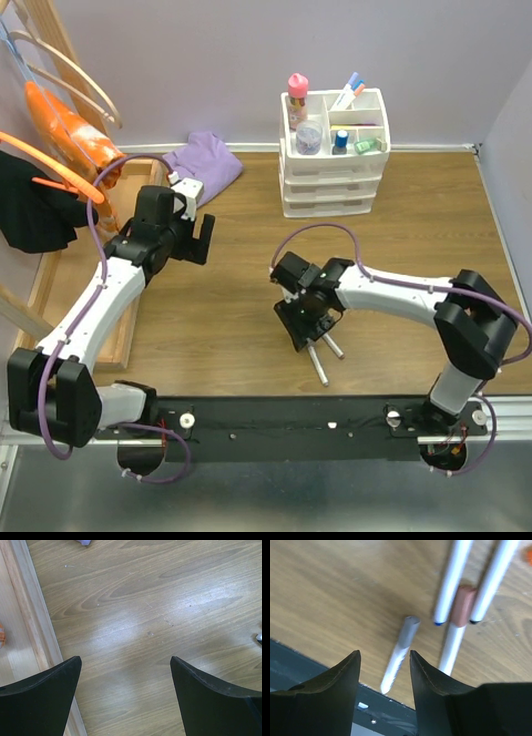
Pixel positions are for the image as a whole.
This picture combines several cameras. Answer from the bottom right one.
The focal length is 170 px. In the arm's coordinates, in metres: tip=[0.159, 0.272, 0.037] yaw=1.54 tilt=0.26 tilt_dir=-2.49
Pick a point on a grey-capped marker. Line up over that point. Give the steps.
Grey-capped marker: at (399, 650)
Going straight down, the gripper lands at: (389, 635)
Offset right in the image ≈ 0.010 m
Offset up in the image ≈ -0.012 m
Image right, in the arm's axes = (cos(yaw), sin(yaw)) = (cos(1.54), sin(1.54)) = (0.031, 1.000)
Image up, in the arm's axes = (-sin(yaw), cos(yaw)) = (-1.000, 0.031)
Move = offset right * image right + offset up * image up = 0.010 * (0.031, 1.000) + (-0.012) * (-1.000, 0.031) = (0.012, 0.010) m
Target = tip + move = (0.159, 0.272) + (0.012, 0.010) = (0.171, 0.282) m
Length of the move = sqrt(0.012^2 + 0.010^2) = 0.016 m
Lined up to begin with (within 0.02 m)? 0.016 < 0.02, so yes
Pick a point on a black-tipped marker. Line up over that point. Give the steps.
Black-tipped marker: at (497, 571)
Going straight down, the gripper lands at: (389, 635)
Offset right in the image ≈ 0.072 m
Offset up in the image ≈ 0.070 m
Image right, in the arm's axes = (cos(yaw), sin(yaw)) = (cos(1.54), sin(1.54)) = (0.031, 1.000)
Image up, in the arm's axes = (-sin(yaw), cos(yaw)) = (-1.000, 0.031)
Move = offset right * image right + offset up * image up = 0.072 * (0.031, 1.000) + 0.070 * (-1.000, 0.031) = (-0.068, 0.074) m
Target = tip + move = (0.159, 0.272) + (-0.068, 0.074) = (0.091, 0.346) m
Length of the move = sqrt((-0.068)^2 + 0.074^2) = 0.100 m
Lined up to begin with (within 0.02 m)? 0.100 >= 0.02, so no
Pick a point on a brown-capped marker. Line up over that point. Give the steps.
Brown-capped marker: at (457, 624)
Going straight down, the gripper lands at: (389, 635)
Offset right in the image ≈ 0.057 m
Offset up in the image ≈ 0.027 m
Image right, in the arm's axes = (cos(yaw), sin(yaw)) = (cos(1.54), sin(1.54)) = (0.031, 1.000)
Image up, in the arm's axes = (-sin(yaw), cos(yaw)) = (-1.000, 0.031)
Move = offset right * image right + offset up * image up = 0.057 * (0.031, 1.000) + 0.027 * (-1.000, 0.031) = (-0.025, 0.058) m
Target = tip + move = (0.159, 0.272) + (-0.025, 0.058) = (0.134, 0.330) m
Length of the move = sqrt((-0.025)^2 + 0.058^2) = 0.063 m
Lined up to begin with (within 0.02 m)? 0.063 >= 0.02, so no
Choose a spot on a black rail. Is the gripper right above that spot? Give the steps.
Black rail: at (302, 670)
Going straight down, the gripper lands at: (389, 635)
Offset right in the image ≈ -0.126 m
Offset up in the image ≈ -0.082 m
Image right, in the arm's axes = (cos(yaw), sin(yaw)) = (cos(1.54), sin(1.54)) = (0.031, 1.000)
Image up, in the arm's axes = (-sin(yaw), cos(yaw)) = (-1.000, 0.031)
Move = offset right * image right + offset up * image up = -0.126 * (0.031, 1.000) + (-0.082) * (-1.000, 0.031) = (0.078, -0.129) m
Target = tip + move = (0.159, 0.272) + (0.078, -0.129) = (0.237, 0.143) m
Length of the move = sqrt(0.078^2 + (-0.129)^2) = 0.151 m
Lined up (within 0.02 m)? 0.151 >= 0.02, so no
